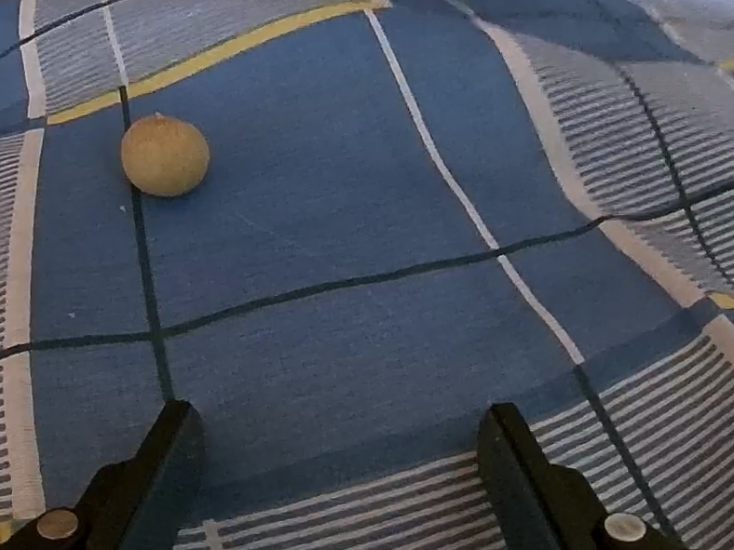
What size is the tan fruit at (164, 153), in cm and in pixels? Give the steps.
True size: about 2.4 cm
Endpoints: (153, 194), (174, 118)
Size in the image = sqrt((174 - 153)^2 + (194 - 118)^2) = 79 px
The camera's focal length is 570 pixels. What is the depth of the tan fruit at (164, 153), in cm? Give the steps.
Distance from the camera = focal length * true size / size in the image = 570 * 2.4 / 79 = 17.3 cm
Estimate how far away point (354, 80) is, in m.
0.191
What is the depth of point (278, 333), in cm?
13.9
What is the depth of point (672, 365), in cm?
12.8
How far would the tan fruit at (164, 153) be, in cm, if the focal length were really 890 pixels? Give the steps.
Distance from the camera = focal length * true size / size in the image = 890 * 2.4 / 79 = 27.0 cm
